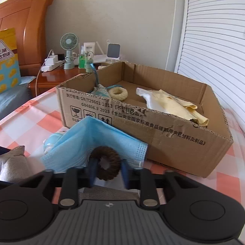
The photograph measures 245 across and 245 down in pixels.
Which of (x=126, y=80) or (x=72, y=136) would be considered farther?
(x=126, y=80)

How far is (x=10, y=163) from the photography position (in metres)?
0.133

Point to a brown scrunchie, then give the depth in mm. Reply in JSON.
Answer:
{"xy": [107, 163], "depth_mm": 132}

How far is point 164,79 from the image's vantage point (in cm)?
35.9

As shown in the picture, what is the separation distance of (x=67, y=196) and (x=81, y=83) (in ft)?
0.722

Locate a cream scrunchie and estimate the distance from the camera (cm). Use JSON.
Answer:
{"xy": [119, 93], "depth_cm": 30.3}

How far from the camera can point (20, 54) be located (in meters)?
0.609

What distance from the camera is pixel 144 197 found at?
6.1 centimetres

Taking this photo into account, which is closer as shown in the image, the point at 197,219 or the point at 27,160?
the point at 197,219

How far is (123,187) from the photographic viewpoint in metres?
0.159

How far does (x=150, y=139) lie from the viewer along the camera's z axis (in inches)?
6.70

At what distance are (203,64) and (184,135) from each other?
23.24 inches

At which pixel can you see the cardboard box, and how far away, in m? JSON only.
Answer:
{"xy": [152, 130], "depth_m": 0.163}

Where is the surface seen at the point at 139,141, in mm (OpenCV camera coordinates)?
(21, 22, 164)

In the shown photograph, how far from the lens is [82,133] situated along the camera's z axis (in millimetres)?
158

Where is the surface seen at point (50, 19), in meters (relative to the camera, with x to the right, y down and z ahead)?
(-0.456, -0.706, 0.665)

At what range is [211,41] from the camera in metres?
0.459

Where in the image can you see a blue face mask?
[93, 145]

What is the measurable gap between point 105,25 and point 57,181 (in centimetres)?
93.4

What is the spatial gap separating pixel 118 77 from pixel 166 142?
0.888ft

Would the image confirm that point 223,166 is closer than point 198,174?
No
